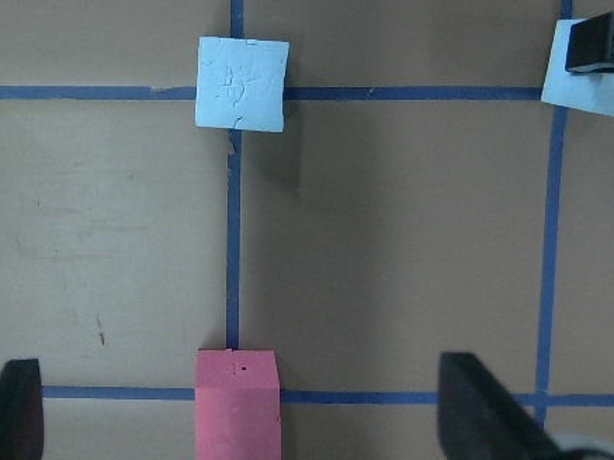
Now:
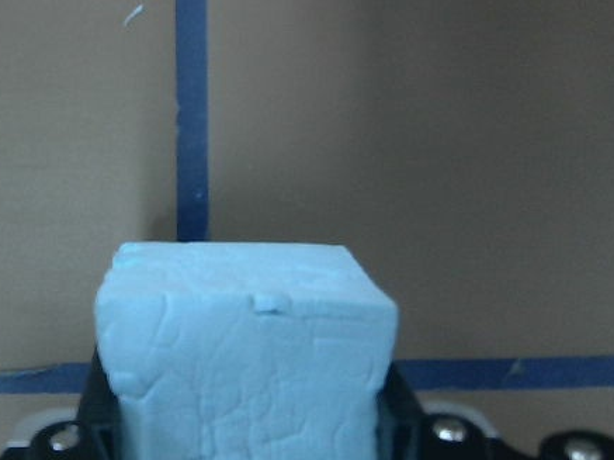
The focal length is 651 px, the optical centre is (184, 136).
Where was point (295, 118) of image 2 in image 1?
out of view
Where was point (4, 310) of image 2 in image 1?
[154, 64]
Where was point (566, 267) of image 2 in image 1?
[395, 49]
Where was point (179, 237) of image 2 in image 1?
[230, 33]
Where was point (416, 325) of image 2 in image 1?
[330, 73]
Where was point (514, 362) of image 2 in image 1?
[371, 90]
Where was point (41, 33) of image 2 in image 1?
out of view
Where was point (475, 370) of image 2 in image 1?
[354, 93]
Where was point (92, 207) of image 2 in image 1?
[193, 20]
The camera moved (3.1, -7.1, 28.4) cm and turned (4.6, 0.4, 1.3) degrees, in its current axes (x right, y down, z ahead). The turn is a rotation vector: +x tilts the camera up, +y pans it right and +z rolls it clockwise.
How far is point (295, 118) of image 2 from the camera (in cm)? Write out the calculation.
In image 1: out of view, so can't triangulate
Depth by eye ≈ 20.6 cm
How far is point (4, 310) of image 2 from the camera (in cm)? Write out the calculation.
In image 1: (154, 64)
Lens distortion: small
Corrected for the turn = (154, 64) rotated by (-4.6, -0.4, -1.3) degrees = (149, 117)
Shift in y = 117 - 310 = -193 px
Pixels from centre = 117 - 136 = -19 px
Depth = (focal length * move down - pixels from centre * move ahead) / shift = (651 * (-7.1) - (-19) * 28.4) / (-193) = (-4622.1 - (-539.6)) / (-193) = -4082.5 / (-193) = 21.2 cm
